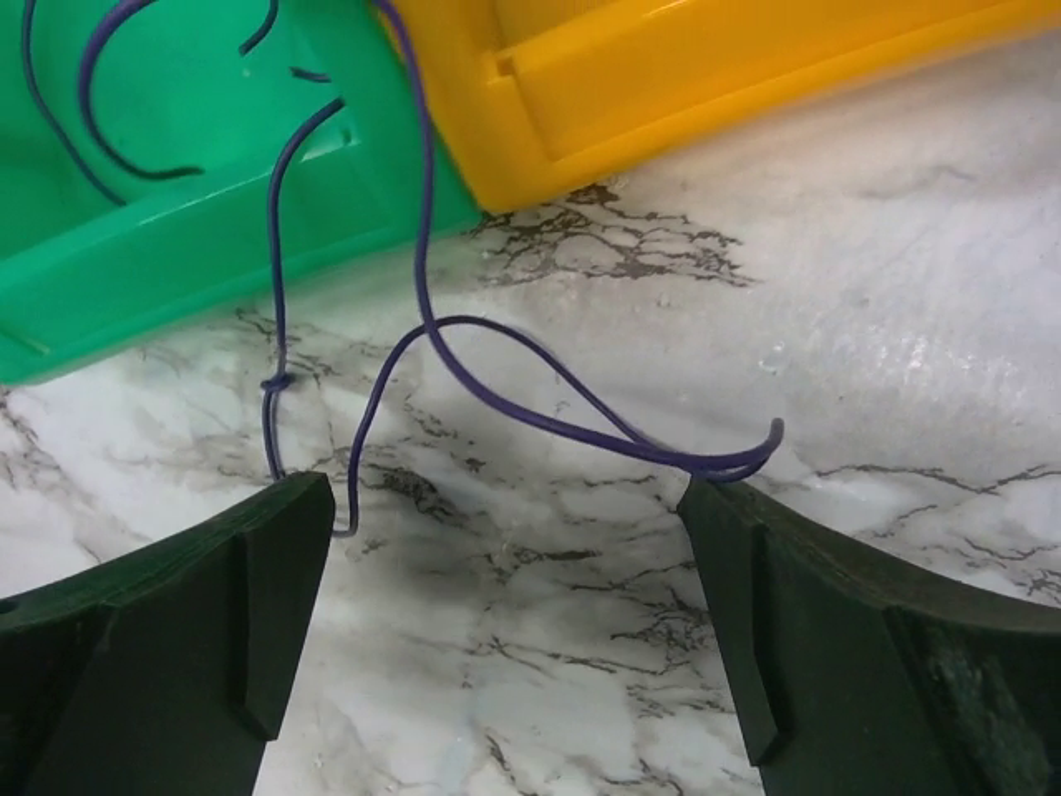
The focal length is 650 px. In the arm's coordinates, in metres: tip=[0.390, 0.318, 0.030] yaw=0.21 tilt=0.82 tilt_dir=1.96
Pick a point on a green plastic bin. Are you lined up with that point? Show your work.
Green plastic bin: pixel (96, 274)
Spot straight below the gripper: (520, 478)
Offset right in the picture ≈ -0.077 m
Offset up in the picture ≈ 0.048 m
Picture right, in the arm's axes = (cos(yaw), sin(yaw)) = (cos(0.21), sin(0.21)) = (0.978, 0.208)
Picture up, in the arm's axes = (-sin(yaw), cos(yaw)) = (-0.208, 0.978)
Move = offset right × picture right + offset up × picture up = -0.077 × (0.978, 0.208) + 0.048 × (-0.208, 0.978) = (-0.085, 0.031) m
Goal = tip + move = (0.390, 0.318) + (-0.085, 0.031) = (0.305, 0.349) m
Distance to move = √((-0.085)² + 0.031²) = 0.090 m
Lined up (within 0.02 m)? 0.090 ≥ 0.02, so no
